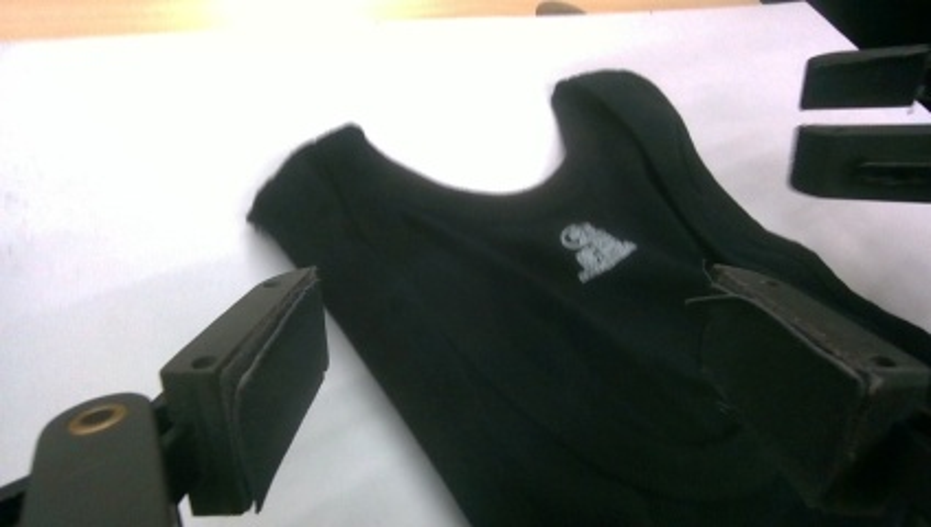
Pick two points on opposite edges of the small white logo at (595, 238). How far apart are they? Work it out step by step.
Real span ≈ 2.2 cm
Endpoints: (588, 223), (610, 268)
Apparent span = √((610 - 588)² + (268 - 223)²) = 50 px
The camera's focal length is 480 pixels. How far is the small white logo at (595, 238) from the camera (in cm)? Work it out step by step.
Distance from the camera = focal length · real span / apparent span = 480 · 2.2 / 50 = 21.1 cm
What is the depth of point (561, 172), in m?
0.21
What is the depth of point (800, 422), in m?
0.07
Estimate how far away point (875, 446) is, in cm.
6.2
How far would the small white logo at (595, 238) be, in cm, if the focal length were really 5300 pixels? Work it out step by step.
Distance from the camera = focal length · real span / apparent span = 5300 · 2.2 / 50 = 233.2 cm
